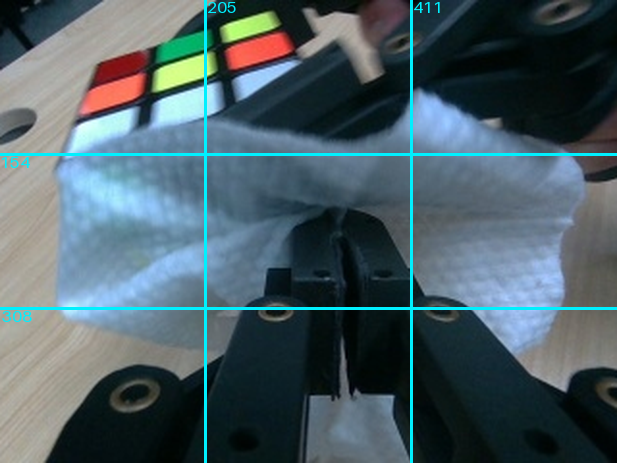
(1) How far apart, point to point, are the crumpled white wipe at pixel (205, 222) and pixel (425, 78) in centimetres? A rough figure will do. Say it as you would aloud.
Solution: Six centimetres.
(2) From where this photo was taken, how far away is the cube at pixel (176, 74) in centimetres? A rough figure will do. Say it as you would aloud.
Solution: Ten centimetres.
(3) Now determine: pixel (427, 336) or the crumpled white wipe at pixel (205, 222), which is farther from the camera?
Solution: The crumpled white wipe at pixel (205, 222).
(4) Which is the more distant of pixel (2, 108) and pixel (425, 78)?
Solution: Pixel (2, 108).
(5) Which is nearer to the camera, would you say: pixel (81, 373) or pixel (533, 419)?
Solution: Pixel (533, 419).
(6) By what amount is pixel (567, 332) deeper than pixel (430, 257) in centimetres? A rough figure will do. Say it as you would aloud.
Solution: Ten centimetres.
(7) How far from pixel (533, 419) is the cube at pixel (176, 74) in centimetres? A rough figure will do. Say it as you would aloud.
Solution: Ten centimetres.
